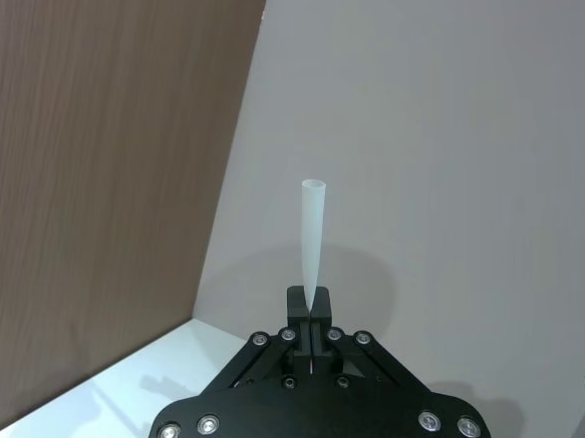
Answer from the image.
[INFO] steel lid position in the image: Not in view.
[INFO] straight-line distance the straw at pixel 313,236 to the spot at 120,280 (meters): 0.489
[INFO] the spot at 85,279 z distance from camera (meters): 0.501
